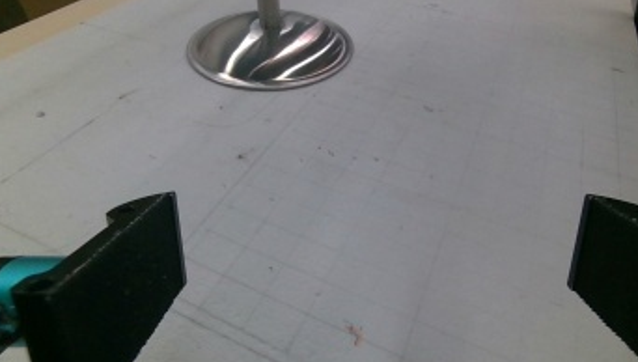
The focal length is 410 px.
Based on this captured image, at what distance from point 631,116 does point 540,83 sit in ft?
0.239

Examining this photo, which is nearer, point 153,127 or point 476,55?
point 153,127

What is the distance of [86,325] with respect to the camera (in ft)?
0.206

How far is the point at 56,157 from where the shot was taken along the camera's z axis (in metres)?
0.266

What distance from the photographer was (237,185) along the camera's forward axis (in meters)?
0.249

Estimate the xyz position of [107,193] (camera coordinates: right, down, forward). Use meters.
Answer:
(-0.125, 0.007, 0.244)

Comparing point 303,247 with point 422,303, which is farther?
point 303,247

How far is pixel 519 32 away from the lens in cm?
40.5

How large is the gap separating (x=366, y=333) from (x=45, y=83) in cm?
31.2

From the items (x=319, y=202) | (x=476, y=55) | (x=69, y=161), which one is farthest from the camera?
(x=476, y=55)

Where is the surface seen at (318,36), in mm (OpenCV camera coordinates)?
(0, -133, 376)

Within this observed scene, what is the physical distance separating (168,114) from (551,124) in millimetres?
284

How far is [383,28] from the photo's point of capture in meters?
0.403

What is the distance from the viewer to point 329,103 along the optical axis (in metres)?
0.312

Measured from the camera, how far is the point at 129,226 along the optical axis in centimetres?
7.5

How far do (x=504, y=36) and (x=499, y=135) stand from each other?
0.547 feet

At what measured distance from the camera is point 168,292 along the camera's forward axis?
0.086 m

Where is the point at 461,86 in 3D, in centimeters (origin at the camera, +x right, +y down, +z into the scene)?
(11.8, -7.8, 33.1)

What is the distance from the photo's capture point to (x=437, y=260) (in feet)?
0.696

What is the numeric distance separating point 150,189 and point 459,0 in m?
0.397

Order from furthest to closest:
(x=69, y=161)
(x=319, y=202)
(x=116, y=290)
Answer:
(x=69, y=161) → (x=319, y=202) → (x=116, y=290)

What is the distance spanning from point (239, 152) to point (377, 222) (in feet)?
0.343

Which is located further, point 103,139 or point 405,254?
point 103,139
